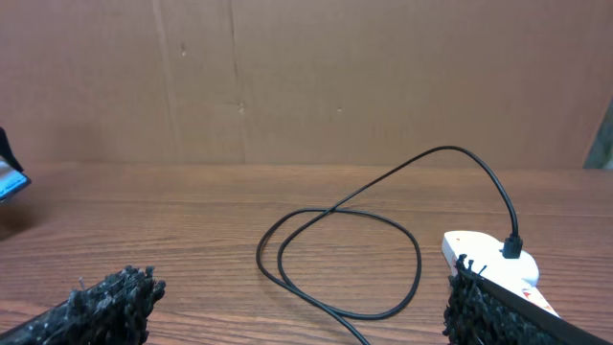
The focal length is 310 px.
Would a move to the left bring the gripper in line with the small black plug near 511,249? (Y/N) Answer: N.
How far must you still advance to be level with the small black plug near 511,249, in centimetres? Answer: Approximately 16.0 cm.
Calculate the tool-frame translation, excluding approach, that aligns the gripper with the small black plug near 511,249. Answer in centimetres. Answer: Right by 19.3 cm / down by 11.4 cm.
